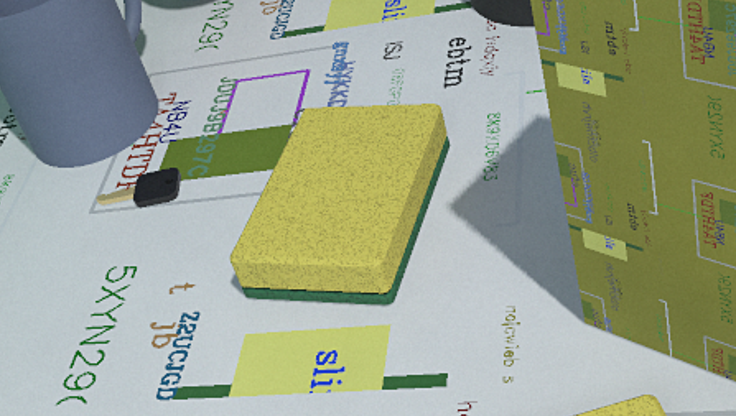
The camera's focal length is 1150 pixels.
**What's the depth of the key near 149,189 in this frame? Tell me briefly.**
55.9 cm, roughly.

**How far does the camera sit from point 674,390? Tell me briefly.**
About 40.3 cm from the camera.

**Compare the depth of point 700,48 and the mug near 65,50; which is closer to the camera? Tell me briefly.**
Going with point 700,48.

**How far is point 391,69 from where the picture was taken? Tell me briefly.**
About 59.5 cm.

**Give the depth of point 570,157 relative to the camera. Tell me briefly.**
It's about 38.0 cm away.

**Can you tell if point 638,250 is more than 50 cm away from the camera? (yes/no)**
no

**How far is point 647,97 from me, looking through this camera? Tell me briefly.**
It's roughly 34.2 cm from the lens.

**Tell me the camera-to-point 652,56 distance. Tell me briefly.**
About 33.1 cm from the camera.

